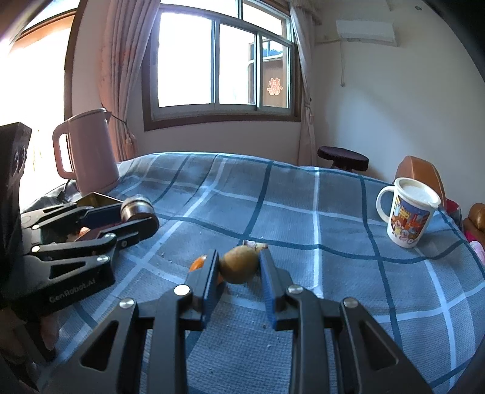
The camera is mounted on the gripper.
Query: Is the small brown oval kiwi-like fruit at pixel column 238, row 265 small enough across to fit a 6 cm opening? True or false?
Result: True.
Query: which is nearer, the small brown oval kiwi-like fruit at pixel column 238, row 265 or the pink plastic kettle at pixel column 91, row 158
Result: The small brown oval kiwi-like fruit.
